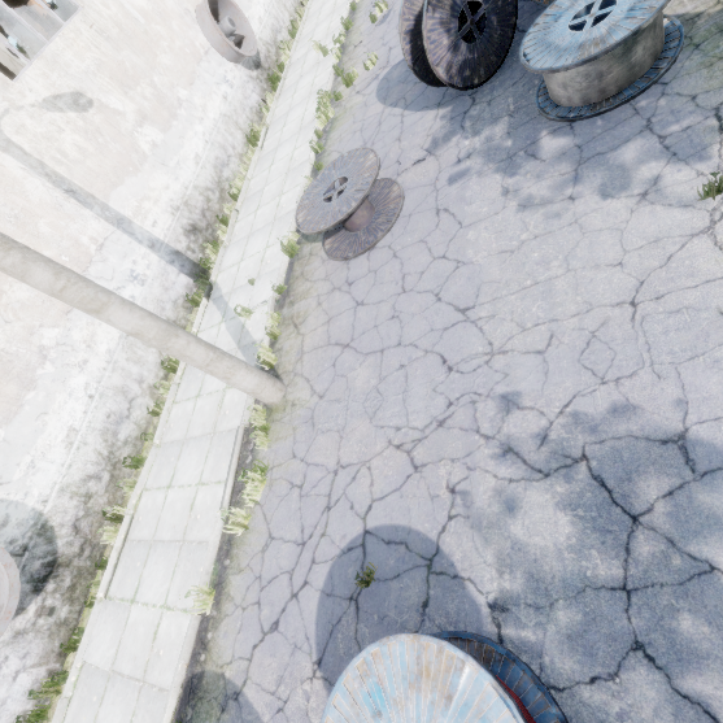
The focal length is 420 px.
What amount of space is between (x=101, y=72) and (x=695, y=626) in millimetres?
15819

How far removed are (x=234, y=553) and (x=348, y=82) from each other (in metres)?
12.7

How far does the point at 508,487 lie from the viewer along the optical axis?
450 centimetres

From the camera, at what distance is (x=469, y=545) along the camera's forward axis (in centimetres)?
449

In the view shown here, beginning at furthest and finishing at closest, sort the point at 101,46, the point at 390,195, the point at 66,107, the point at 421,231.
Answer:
the point at 101,46, the point at 66,107, the point at 390,195, the point at 421,231

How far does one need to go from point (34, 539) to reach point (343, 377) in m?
6.70

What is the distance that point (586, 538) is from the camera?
3853 millimetres

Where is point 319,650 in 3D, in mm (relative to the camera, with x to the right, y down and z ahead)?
(-481, 3466, 5034)

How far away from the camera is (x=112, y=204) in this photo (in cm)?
1075

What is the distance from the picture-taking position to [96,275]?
1008 cm

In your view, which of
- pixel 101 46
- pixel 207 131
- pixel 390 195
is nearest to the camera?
pixel 390 195

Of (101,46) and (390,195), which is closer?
(390,195)

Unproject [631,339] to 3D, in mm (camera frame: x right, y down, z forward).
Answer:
(2953, -244, 4371)

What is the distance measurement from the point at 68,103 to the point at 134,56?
10.2 feet

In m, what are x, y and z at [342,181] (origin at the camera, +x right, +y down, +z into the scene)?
(-0.36, -3.61, 8.31)

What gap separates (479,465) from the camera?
481 cm

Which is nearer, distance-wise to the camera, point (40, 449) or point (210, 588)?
point (210, 588)

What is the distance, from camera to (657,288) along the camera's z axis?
4.43 metres

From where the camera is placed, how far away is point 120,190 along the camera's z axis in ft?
36.0

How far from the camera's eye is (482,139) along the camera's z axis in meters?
7.47

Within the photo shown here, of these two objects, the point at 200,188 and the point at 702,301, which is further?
the point at 200,188

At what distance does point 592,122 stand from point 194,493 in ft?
30.2

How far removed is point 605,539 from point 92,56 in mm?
15273
